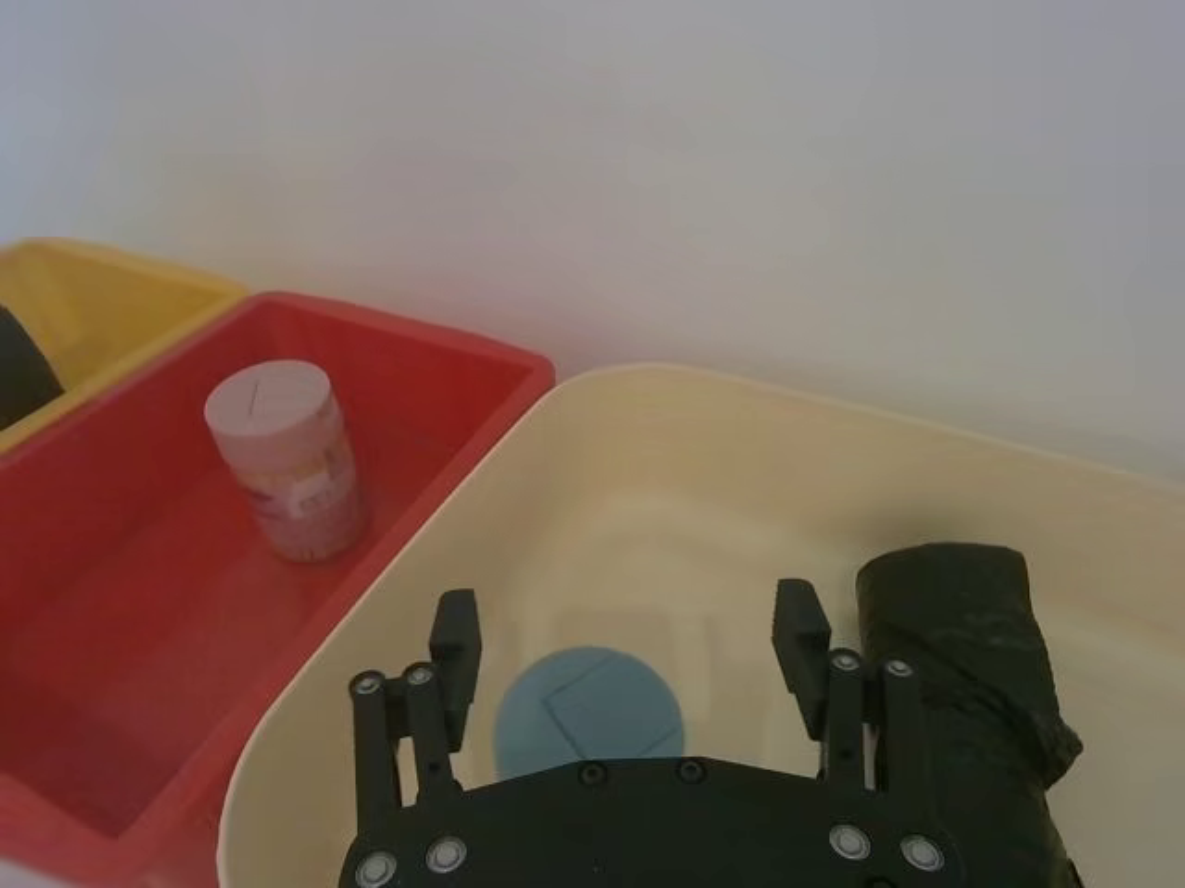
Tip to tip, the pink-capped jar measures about 0.085 m.
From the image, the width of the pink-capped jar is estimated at 0.044 m.
